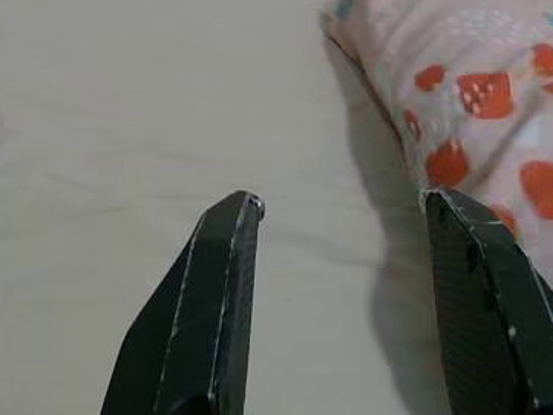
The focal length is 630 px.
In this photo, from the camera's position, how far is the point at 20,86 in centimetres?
38.4

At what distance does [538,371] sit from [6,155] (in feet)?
1.05

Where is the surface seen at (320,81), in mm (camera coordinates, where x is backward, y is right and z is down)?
(-507, 37, -105)

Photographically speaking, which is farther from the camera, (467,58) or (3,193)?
(467,58)

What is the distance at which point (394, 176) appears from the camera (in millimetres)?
434

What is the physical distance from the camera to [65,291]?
0.940 ft

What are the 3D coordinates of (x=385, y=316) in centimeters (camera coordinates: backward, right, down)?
(-33.0, 5.7, 5.6)

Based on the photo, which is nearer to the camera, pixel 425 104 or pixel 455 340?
pixel 455 340

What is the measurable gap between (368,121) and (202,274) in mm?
413

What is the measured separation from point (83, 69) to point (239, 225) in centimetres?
35.7

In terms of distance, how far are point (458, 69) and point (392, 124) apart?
0.300ft

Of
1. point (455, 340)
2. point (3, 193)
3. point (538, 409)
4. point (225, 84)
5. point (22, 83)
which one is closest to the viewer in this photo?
point (538, 409)

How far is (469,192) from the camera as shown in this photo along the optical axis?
34.6cm

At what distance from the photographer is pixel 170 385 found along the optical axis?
7.1 cm

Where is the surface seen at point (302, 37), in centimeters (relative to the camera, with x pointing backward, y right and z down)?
(-56.6, 2.5, -15.9)

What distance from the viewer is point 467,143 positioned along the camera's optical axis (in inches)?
14.25

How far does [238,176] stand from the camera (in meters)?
0.38

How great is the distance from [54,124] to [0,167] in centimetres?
4.7

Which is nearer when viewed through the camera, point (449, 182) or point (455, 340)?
point (455, 340)

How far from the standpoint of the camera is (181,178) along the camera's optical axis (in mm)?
363

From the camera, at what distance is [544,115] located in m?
0.35

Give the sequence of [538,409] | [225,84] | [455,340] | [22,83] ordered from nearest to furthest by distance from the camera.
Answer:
[538,409]
[455,340]
[22,83]
[225,84]

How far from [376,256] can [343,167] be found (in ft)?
0.27
